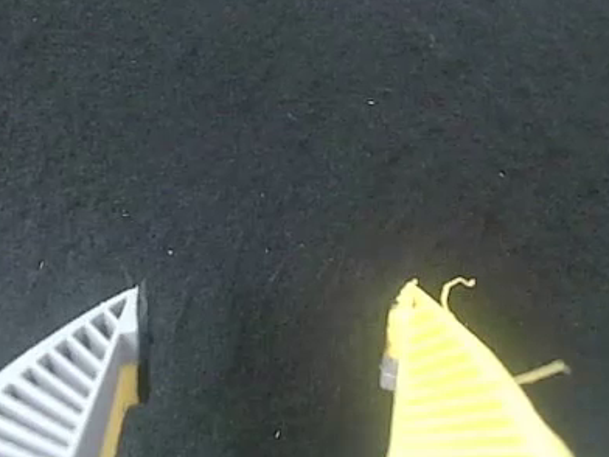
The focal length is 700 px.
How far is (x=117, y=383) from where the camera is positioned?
104 millimetres

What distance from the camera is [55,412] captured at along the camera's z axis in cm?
9.0

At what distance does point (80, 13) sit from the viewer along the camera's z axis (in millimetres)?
234

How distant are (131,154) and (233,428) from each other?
0.086 meters

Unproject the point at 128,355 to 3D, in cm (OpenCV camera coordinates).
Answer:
(-2.7, 2.0, 11.0)

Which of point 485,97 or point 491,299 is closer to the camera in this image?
point 491,299

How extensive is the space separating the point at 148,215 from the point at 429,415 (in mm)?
127

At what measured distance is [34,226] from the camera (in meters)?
0.196

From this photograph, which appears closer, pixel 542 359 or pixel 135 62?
pixel 542 359

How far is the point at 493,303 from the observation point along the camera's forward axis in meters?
0.208

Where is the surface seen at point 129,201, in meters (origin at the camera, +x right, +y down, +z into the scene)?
(-0.051, -0.008, 0.205)

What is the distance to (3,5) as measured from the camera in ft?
0.755

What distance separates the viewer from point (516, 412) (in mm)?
95

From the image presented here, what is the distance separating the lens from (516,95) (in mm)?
246

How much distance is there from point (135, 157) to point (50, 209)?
1.20 inches

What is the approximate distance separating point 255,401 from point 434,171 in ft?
0.300

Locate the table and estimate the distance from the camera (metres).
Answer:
(353, 45), 0.246 metres
